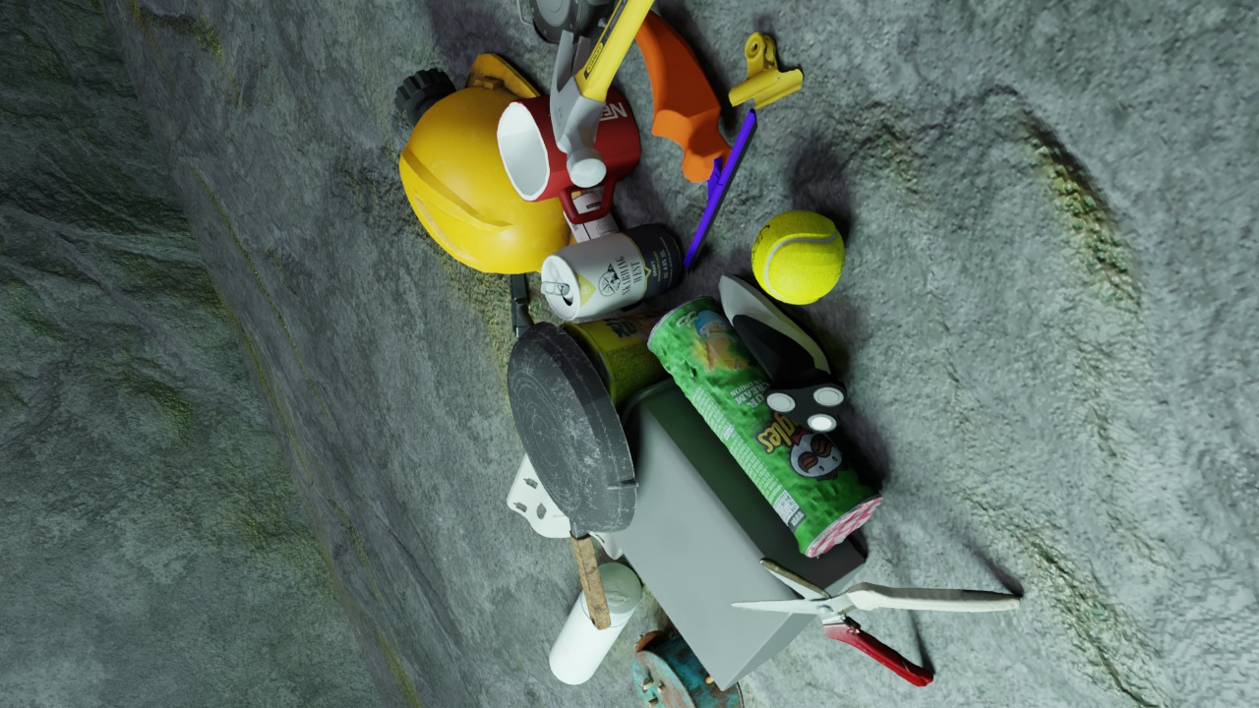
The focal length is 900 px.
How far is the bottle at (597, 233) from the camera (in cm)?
85.8
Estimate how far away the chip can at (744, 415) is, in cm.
72.4
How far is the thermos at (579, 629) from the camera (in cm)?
111.4
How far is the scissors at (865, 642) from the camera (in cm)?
64.9
